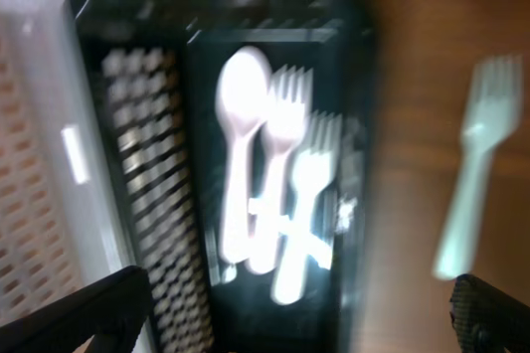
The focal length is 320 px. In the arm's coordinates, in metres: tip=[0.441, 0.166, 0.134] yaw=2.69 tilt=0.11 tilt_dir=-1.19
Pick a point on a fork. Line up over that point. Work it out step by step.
Fork: pixel (315, 163)
Going straight down, the gripper lands at: (316, 159)
Offset right in the picture ~ 0.000 m
Offset up in the picture ~ -0.004 m
Picture right, in the arm's axes = (cos(yaw), sin(yaw)) = (cos(2.69), sin(2.69)) = (-0.900, 0.436)
Picture up, in the arm's axes = (-sin(yaw), cos(yaw)) = (-0.436, -0.900)
Move = offset right * picture right + offset up * picture up = 0.000 * (-0.900, 0.436) + (-0.004) * (-0.436, -0.900) = (0.002, 0.004) m
Goal = tip + move = (0.441, 0.166) + (0.002, 0.004) = (0.443, 0.170) m
Length of the move = sqrt(0.002**2 + 0.004**2) = 0.004 m
Lined up before moving (within 0.02 m)? 0.004 < 0.02, so yes
